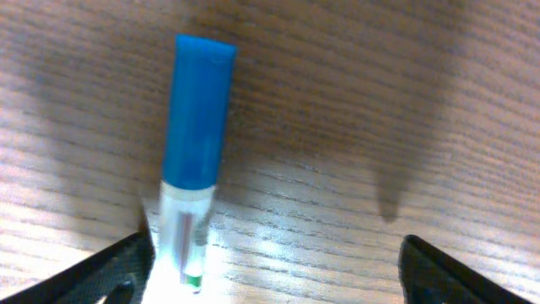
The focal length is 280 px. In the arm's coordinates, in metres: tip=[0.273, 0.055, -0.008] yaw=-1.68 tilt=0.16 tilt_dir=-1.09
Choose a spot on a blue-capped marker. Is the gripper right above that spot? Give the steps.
Blue-capped marker: pixel (205, 56)
Where the gripper would land: (267, 237)
Offset right in the picture ≈ -0.017 m
Offset up in the picture ≈ 0.064 m
Picture right, in the arm's axes = (cos(yaw), sin(yaw)) = (cos(-1.68), sin(-1.68)) = (-0.109, -0.994)
Picture up, in the arm's axes = (-sin(yaw), cos(yaw)) = (0.994, -0.109)
Move = offset right · picture right + offset up · picture up = -0.017 · (-0.109, -0.994) + 0.064 · (0.994, -0.109) = (0.065, 0.010) m
New position = tip + move = (0.273, 0.055) + (0.065, 0.010) = (0.338, 0.065) m
Distance to move = √(0.065² + 0.010²) = 0.066 m
Lined up (within 0.02 m)? 0.066 ≥ 0.02, so no
